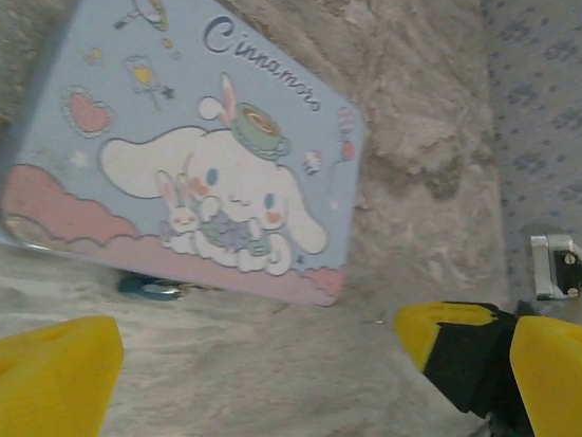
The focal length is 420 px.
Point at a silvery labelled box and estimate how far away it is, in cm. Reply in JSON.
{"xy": [173, 150], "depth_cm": 17.7}
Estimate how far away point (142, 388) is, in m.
0.229
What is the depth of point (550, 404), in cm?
7.9
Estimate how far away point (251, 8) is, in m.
0.322
